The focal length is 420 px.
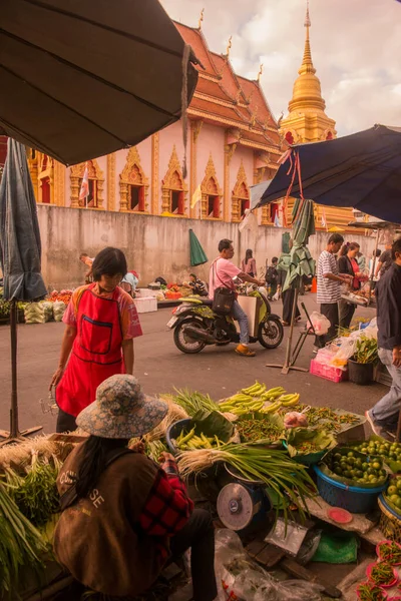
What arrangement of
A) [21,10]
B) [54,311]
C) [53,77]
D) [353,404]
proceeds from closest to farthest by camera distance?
[21,10]
[53,77]
[353,404]
[54,311]

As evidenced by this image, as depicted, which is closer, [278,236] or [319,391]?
[319,391]

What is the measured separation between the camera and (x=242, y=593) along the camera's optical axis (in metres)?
2.08

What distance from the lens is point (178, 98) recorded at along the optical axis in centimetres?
196

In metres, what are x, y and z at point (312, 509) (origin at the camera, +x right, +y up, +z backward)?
(0.70, -1.31, -2.63)

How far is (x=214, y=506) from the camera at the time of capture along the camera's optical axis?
112 inches

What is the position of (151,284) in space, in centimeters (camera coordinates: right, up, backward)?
(-159, 51, -1375)

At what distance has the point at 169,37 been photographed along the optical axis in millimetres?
1643

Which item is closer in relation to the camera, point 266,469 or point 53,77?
point 53,77

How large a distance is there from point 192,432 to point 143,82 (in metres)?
2.21

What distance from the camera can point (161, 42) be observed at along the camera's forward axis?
1668mm

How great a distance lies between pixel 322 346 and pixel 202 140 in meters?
14.8

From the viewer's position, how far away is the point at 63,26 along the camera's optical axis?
1.70 m

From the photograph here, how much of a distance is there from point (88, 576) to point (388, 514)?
5.51 ft

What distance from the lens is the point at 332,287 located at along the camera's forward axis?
262 inches

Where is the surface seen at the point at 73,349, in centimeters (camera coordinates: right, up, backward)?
(-91, -35, -300)

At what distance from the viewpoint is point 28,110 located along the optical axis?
2.38 m

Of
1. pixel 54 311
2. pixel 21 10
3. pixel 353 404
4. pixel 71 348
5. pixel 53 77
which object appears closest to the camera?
pixel 21 10

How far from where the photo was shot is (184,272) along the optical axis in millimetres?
15477

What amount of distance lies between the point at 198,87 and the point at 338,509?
18735 mm

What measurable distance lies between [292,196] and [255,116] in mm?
16503

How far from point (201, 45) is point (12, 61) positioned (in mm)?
20974

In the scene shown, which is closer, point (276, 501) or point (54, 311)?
point (276, 501)
